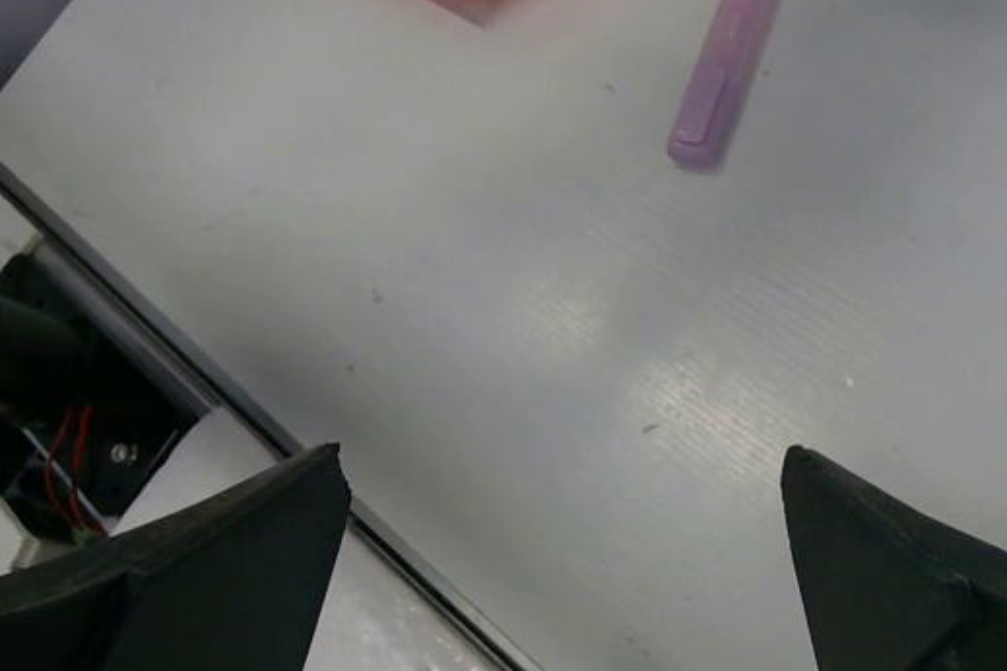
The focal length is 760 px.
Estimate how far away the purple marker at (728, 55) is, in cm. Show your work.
True span ~ 2.7 cm
Endpoints: (703, 46), (755, 66)
Span in the image = sqrt((755 - 703)**2 + (66 - 46)**2) = 56 px
Distance = focal length * true span / span in the image = 760 * 2.7 / 56 = 36.6 cm
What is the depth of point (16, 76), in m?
0.550
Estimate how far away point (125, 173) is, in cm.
48.2
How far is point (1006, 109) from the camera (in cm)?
32.0
